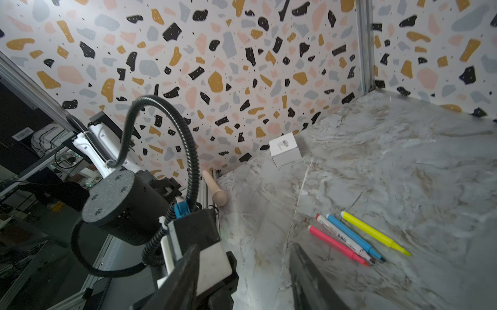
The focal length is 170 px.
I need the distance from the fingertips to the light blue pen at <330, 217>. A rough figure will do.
37 cm

